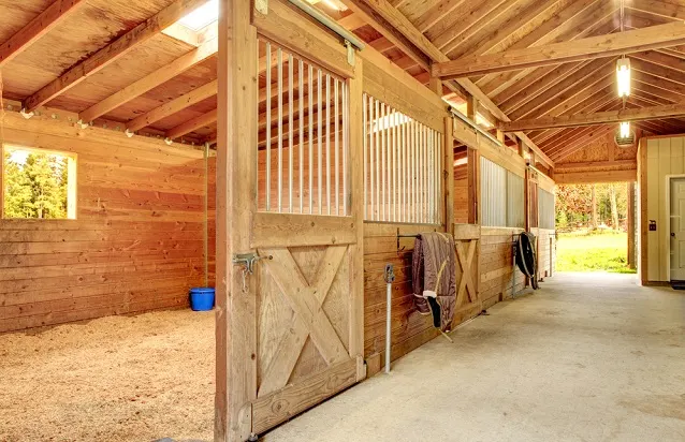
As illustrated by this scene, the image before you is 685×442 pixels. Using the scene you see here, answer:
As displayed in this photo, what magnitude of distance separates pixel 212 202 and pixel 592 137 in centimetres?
834

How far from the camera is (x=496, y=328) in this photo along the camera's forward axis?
436 cm

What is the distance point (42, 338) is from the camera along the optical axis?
394cm

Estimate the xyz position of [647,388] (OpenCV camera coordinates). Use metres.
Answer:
(1.82, 1.00, 2.65)

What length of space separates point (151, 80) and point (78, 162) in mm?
1423

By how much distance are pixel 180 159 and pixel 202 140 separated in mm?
418

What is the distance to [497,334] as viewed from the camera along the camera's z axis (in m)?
4.12

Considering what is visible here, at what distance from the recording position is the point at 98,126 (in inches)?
193

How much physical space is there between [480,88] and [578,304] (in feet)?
10.0

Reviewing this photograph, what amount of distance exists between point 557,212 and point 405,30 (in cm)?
1709

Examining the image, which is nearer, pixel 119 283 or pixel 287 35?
pixel 287 35

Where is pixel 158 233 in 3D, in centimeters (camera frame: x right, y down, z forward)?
(-228, 15, 552)

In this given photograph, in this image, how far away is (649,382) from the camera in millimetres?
2764

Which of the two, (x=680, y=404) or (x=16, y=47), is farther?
(x=16, y=47)

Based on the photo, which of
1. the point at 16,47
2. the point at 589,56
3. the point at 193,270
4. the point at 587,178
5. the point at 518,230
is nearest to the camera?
the point at 16,47

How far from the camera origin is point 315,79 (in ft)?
12.8

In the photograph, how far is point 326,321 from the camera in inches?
99.0

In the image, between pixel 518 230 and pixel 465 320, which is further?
pixel 518 230

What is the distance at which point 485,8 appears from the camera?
151 inches

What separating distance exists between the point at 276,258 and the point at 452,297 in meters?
1.87

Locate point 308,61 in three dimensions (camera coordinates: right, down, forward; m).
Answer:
(-0.19, -0.90, 2.52)

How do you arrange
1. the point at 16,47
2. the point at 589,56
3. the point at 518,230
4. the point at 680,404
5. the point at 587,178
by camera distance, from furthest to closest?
1. the point at 587,178
2. the point at 518,230
3. the point at 589,56
4. the point at 16,47
5. the point at 680,404

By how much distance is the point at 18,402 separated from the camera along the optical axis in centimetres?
245
